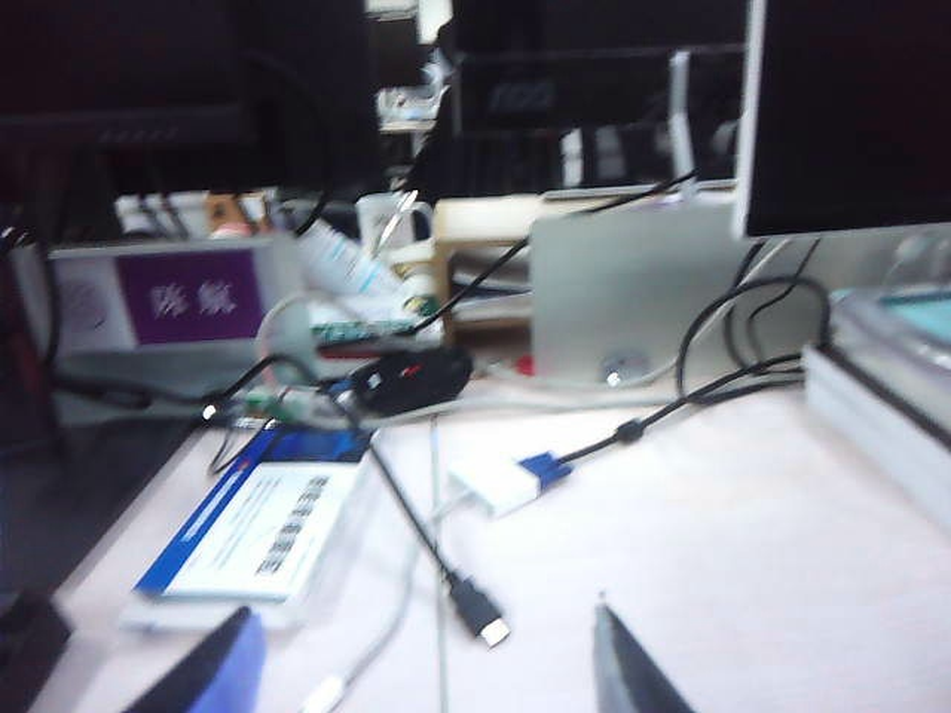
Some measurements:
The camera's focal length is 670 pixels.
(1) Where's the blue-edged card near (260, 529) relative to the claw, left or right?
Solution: Should be left.
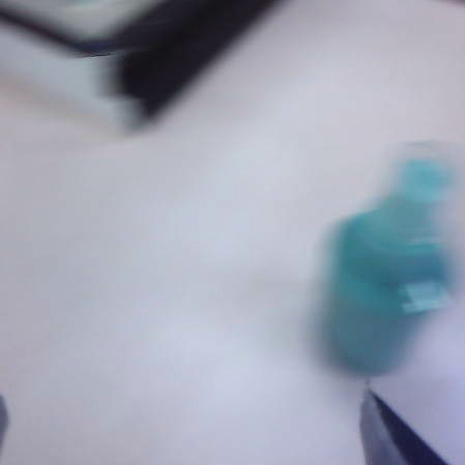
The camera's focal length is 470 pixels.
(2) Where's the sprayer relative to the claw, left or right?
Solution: Should be right.
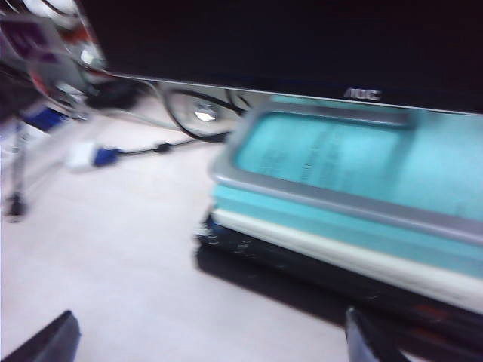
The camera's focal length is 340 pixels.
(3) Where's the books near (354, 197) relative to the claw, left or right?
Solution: Should be right.
